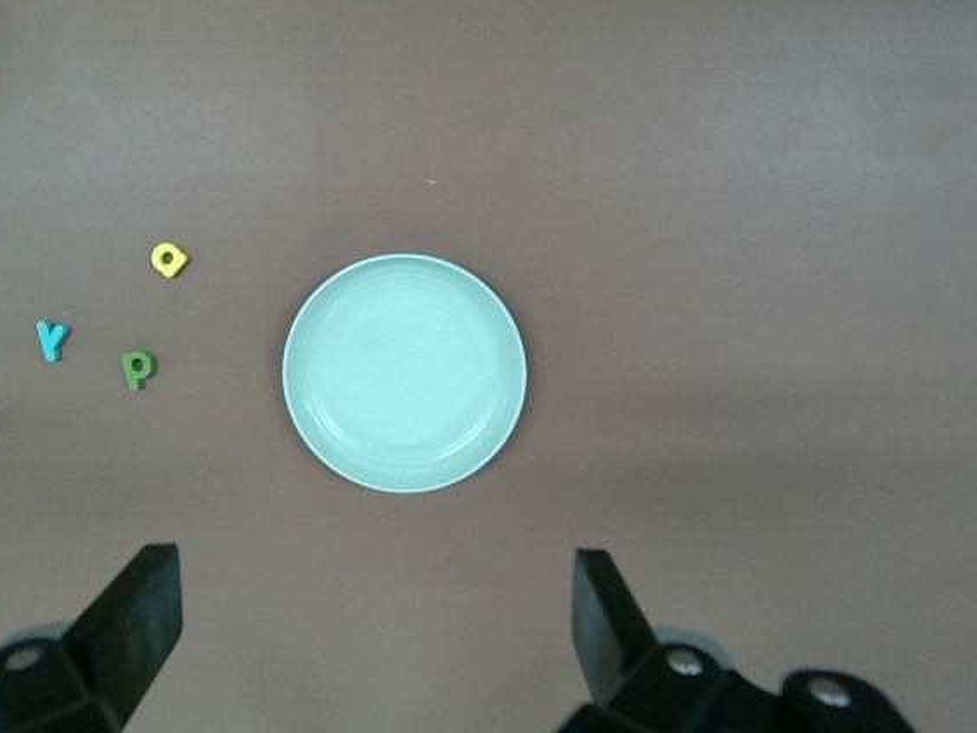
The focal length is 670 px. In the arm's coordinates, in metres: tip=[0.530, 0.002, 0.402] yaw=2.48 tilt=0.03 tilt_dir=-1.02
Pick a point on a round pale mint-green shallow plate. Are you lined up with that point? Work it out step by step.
Round pale mint-green shallow plate: at (406, 359)
Where the gripper would land: (423, 341)
Error right in the picture ~ -0.015 m
Error up in the picture ~ -0.015 m
Picture right, in the arm's axes = (cos(yaw), sin(yaw)) = (cos(2.48), sin(2.48)) = (-0.789, 0.614)
Picture up, in the arm's axes = (-sin(yaw), cos(yaw)) = (-0.614, -0.789)
Move = error right * picture right + error up * picture up = -0.015 * (-0.789, 0.614) + (-0.015) * (-0.614, -0.789) = (0.021, 0.003) m
Goal = tip + move = (0.530, 0.002) + (0.021, 0.003) = (0.551, 0.005) m
Length of the move = sqrt(0.021**2 + 0.003**2) = 0.021 m
Lined up (within 0.02 m)? 0.021 >= 0.02, so no
